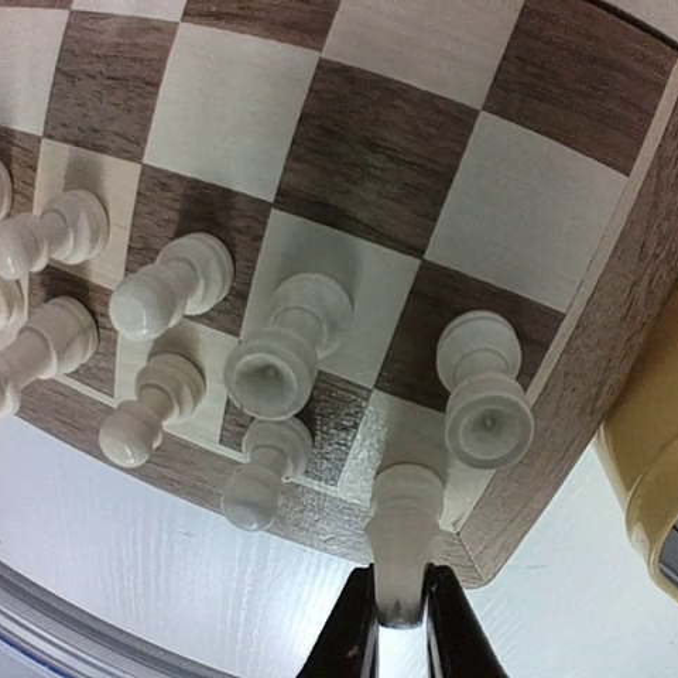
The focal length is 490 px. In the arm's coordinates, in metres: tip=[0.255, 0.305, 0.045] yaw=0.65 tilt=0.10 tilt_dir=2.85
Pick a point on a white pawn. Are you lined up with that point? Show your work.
White pawn: pixel (188, 278)
Spot straight below the gripper: (408, 512)
Error right in the image ≈ -0.037 m
Error up in the image ≈ 0.063 m
Image right, in the arm's axes = (cos(yaw), sin(yaw)) = (cos(0.65), sin(0.65)) = (0.796, 0.605)
Image up, in the arm's axes = (-sin(yaw), cos(yaw)) = (-0.605, 0.796)
Move = error right × image right + error up × image up = -0.037 × (0.796, 0.605) + 0.063 × (-0.605, 0.796) = (-0.068, 0.028) m
New position = tip + move = (0.255, 0.305) + (-0.068, 0.028) = (0.187, 0.333) m
Length of the move = √((-0.068)² + 0.028²) = 0.074 m
Lined up (within 0.02 m)? 0.074 ≥ 0.02, so no
